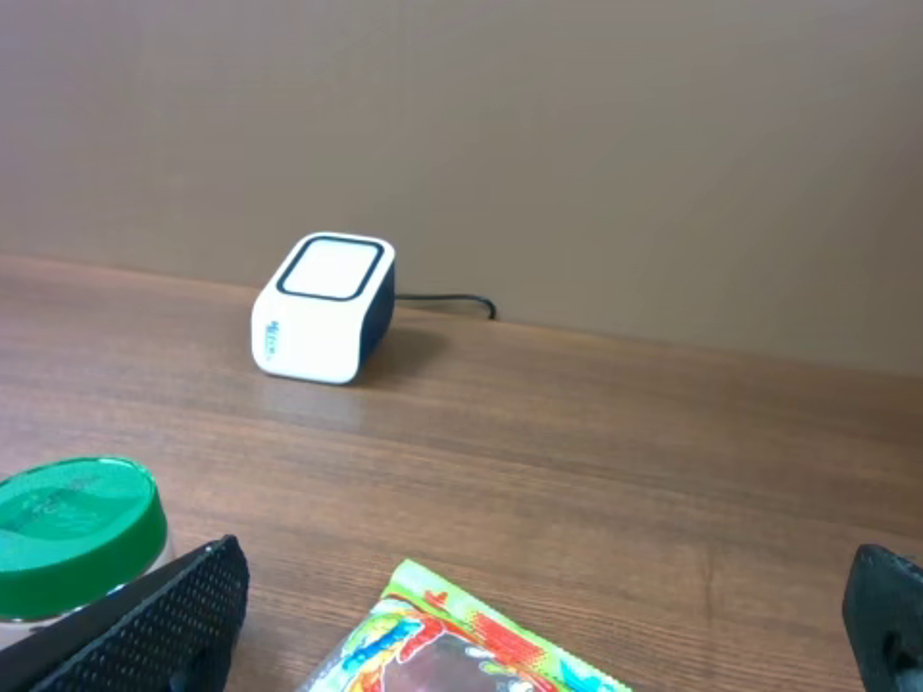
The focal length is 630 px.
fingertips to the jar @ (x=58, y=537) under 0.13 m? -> no
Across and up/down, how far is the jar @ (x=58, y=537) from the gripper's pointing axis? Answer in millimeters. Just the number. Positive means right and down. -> -176, 84
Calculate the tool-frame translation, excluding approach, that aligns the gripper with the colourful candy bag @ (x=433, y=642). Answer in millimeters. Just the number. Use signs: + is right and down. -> -46, 142
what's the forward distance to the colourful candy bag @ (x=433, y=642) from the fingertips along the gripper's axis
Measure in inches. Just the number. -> 4.1
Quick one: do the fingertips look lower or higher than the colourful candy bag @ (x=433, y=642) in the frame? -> higher
